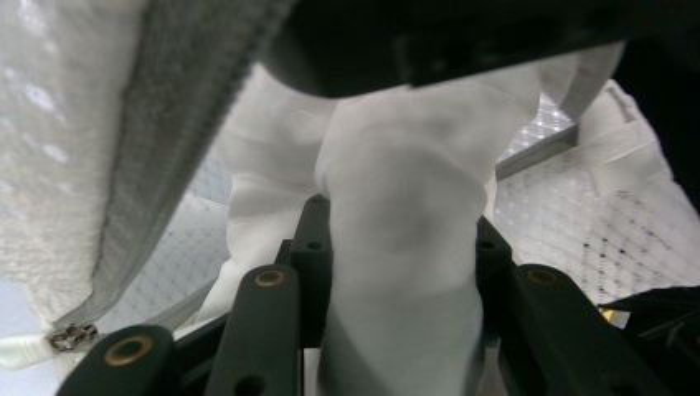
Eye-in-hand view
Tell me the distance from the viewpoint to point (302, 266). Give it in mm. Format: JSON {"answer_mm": 75}
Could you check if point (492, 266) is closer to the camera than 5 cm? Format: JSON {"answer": false}
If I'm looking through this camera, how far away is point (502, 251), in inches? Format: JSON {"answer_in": 3.0}
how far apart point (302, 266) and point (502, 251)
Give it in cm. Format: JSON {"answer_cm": 4.3}
